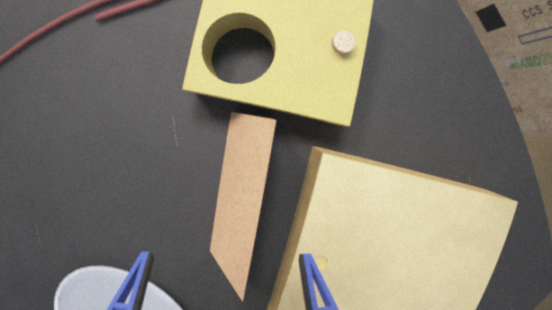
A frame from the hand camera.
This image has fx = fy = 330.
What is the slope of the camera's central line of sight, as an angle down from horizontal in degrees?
83
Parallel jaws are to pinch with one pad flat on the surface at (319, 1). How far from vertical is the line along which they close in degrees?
0
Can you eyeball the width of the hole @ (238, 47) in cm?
4
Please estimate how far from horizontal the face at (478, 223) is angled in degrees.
0
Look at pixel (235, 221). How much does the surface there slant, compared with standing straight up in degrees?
26
